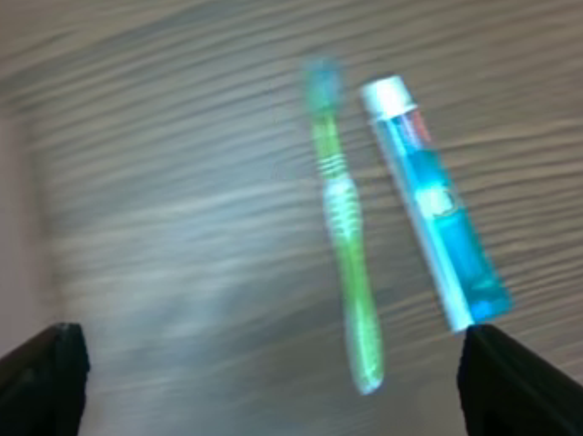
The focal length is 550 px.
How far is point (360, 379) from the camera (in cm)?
30.2
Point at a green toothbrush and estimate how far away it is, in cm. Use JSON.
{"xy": [323, 73], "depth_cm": 33.5}
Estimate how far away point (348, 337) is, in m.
0.306
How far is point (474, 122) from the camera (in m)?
0.331
